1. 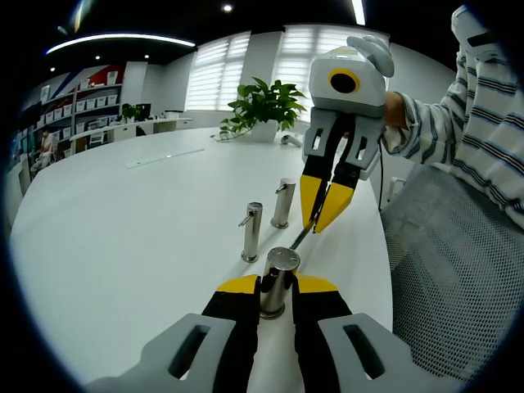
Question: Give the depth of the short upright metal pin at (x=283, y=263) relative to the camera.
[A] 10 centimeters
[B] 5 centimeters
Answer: [A] 10 centimeters

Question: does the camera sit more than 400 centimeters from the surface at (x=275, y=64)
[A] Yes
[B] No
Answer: [B] No

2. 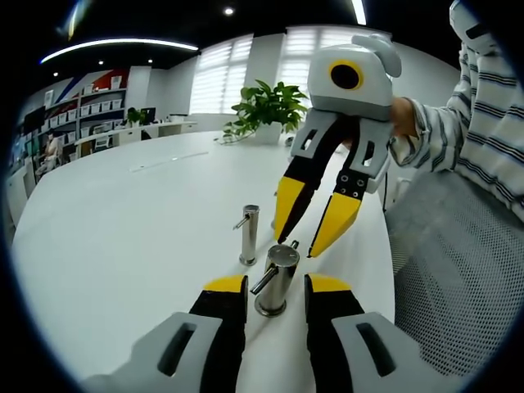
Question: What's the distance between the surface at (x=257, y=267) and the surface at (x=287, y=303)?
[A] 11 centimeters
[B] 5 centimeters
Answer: [B] 5 centimeters

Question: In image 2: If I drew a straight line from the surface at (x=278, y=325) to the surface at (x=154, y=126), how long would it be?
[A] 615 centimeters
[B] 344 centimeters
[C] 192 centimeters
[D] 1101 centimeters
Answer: [B] 344 centimeters

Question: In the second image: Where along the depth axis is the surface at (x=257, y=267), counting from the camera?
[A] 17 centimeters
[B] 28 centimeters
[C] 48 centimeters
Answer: [A] 17 centimeters

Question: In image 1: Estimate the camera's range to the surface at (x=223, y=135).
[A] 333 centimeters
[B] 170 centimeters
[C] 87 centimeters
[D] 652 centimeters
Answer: [C] 87 centimeters

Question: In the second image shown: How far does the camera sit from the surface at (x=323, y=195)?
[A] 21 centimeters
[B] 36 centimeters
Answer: [B] 36 centimeters

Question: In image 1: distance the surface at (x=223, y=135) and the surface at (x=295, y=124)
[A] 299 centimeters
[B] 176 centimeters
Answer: [B] 176 centimeters

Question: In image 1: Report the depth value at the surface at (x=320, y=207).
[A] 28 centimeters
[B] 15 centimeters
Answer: [B] 15 centimeters

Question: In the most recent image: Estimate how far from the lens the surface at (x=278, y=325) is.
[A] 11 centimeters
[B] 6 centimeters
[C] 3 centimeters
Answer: [A] 11 centimeters

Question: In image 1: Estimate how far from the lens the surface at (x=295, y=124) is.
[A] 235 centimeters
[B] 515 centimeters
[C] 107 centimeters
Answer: [A] 235 centimeters

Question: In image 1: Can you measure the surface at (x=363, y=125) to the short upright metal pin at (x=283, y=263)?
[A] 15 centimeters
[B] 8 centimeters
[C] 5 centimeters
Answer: [A] 15 centimeters

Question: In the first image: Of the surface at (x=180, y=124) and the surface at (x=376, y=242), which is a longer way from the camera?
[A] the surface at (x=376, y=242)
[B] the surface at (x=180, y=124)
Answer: [B] the surface at (x=180, y=124)

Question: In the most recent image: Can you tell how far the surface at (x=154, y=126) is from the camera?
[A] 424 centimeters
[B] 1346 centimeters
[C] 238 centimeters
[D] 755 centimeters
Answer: [C] 238 centimeters

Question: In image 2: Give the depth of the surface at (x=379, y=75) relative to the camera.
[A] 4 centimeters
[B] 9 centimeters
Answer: [B] 9 centimeters

